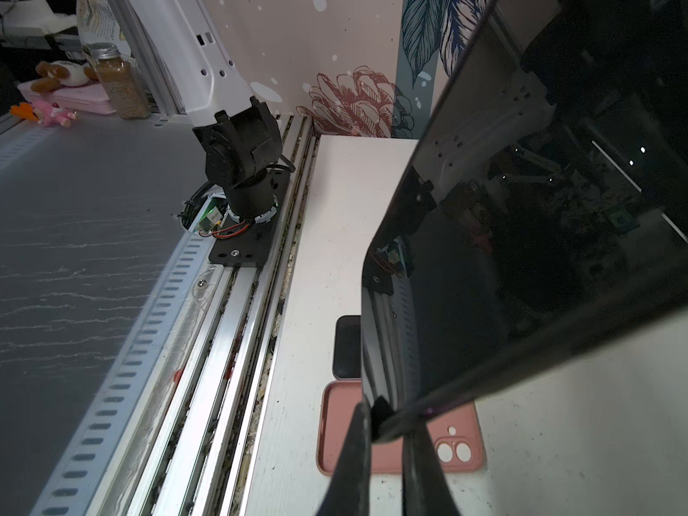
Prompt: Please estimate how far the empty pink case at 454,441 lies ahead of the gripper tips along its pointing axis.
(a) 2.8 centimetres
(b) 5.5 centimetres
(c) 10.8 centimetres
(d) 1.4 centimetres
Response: (c)

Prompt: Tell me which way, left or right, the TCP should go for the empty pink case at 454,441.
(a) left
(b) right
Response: (b)

